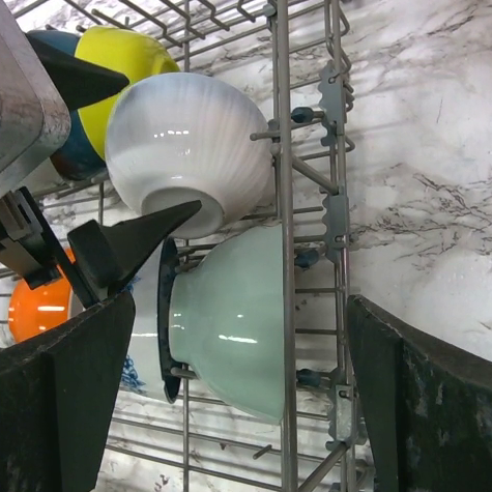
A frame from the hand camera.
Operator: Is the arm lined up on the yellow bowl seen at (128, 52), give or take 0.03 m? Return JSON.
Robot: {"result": false}
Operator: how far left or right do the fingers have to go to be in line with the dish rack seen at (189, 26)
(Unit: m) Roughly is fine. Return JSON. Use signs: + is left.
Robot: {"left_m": 0.06}
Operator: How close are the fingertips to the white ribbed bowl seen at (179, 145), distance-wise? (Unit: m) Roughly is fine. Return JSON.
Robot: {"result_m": 0.13}
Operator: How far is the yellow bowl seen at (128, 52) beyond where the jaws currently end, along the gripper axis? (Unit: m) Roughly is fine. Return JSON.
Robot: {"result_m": 0.22}
